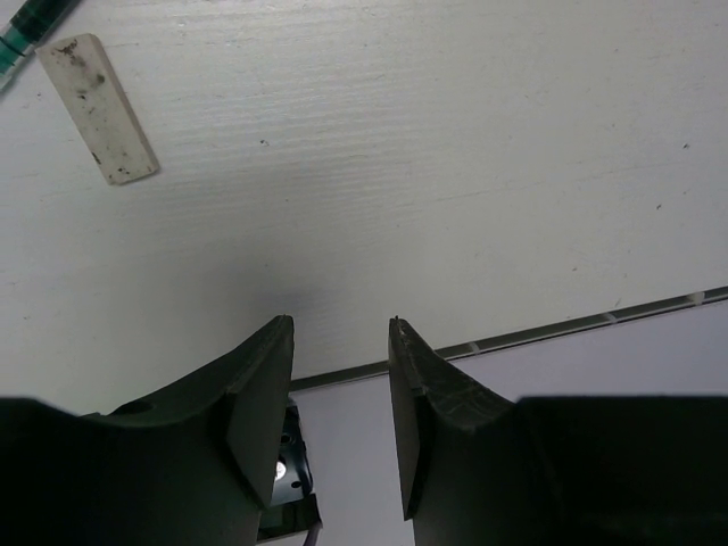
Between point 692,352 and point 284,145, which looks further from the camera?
point 692,352

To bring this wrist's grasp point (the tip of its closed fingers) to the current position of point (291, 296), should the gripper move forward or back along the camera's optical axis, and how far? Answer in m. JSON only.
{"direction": "forward", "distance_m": 0.087}

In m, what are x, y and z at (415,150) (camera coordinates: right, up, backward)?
(0.029, 0.061, -0.216)

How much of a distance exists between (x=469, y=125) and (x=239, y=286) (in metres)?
0.139

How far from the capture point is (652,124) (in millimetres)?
237

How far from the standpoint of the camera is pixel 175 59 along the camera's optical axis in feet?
0.592

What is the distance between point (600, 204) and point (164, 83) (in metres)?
0.231

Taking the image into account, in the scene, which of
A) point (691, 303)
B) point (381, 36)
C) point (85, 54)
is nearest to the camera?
point (85, 54)

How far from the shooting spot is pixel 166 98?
186 mm

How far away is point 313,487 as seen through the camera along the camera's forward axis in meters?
0.298

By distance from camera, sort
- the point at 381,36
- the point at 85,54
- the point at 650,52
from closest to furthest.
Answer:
1. the point at 85,54
2. the point at 381,36
3. the point at 650,52

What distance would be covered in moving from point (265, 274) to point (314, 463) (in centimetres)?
13.7

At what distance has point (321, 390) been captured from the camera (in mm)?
264

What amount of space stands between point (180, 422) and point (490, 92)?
20.6 cm

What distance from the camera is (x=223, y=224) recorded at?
21.3 centimetres

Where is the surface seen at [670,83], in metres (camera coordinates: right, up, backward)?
(0.163, 0.100, -0.229)

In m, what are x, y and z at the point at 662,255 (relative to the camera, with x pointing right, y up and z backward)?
(0.192, 0.014, -0.276)

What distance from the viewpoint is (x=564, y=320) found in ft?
0.926

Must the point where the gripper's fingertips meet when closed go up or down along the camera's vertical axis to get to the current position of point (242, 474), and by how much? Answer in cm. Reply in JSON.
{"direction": "down", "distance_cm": 2.2}

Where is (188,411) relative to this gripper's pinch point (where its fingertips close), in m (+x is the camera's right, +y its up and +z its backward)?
(-0.022, -0.005, 0.078)

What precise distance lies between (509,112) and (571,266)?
10.4 centimetres

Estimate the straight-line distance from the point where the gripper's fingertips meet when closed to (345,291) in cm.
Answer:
9.2

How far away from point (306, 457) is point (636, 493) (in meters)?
0.273

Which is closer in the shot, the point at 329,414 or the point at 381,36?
the point at 381,36

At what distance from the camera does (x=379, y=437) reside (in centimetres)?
28.9

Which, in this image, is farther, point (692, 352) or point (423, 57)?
point (692, 352)

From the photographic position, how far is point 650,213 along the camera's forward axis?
0.261 meters
